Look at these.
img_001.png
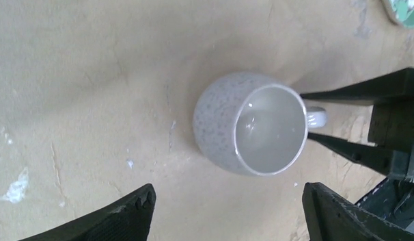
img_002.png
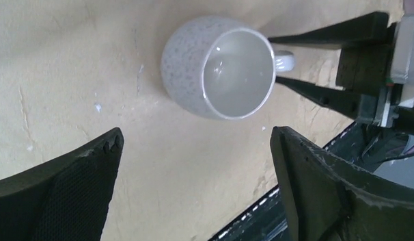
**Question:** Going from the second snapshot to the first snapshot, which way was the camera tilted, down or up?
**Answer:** up

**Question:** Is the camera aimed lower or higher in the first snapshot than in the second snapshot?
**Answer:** higher

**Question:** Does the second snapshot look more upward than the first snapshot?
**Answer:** no

